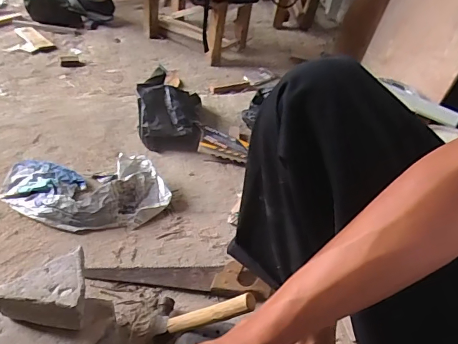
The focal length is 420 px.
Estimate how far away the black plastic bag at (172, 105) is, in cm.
112.3
